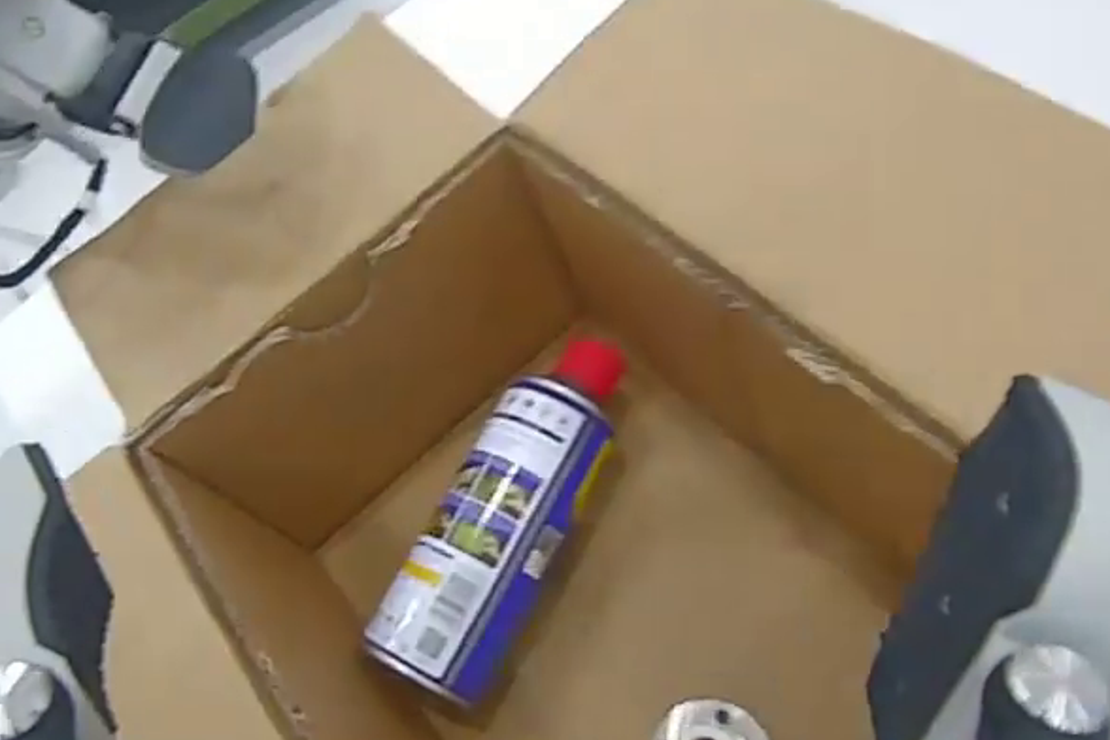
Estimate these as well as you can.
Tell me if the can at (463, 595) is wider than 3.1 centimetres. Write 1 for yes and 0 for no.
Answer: 1
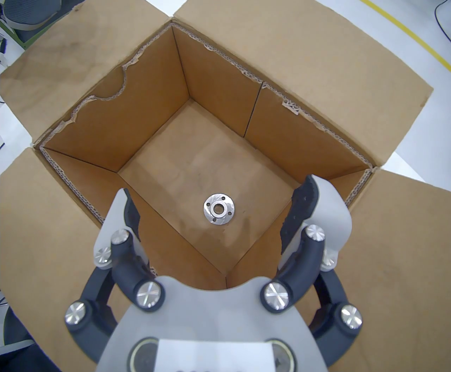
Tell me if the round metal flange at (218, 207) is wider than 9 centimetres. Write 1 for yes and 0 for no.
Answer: 0
